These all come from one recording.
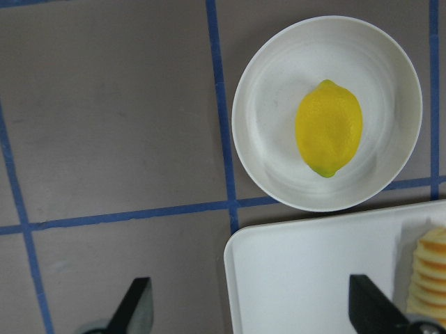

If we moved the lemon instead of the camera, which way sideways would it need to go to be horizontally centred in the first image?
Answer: left
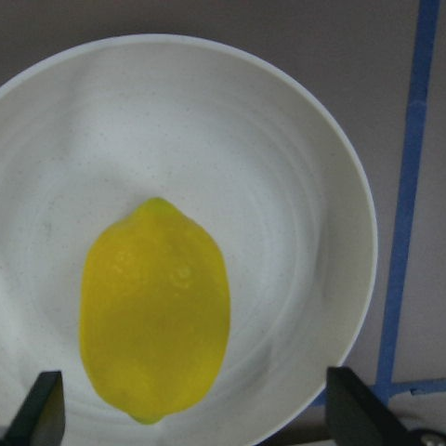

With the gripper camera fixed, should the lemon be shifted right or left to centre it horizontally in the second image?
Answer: right
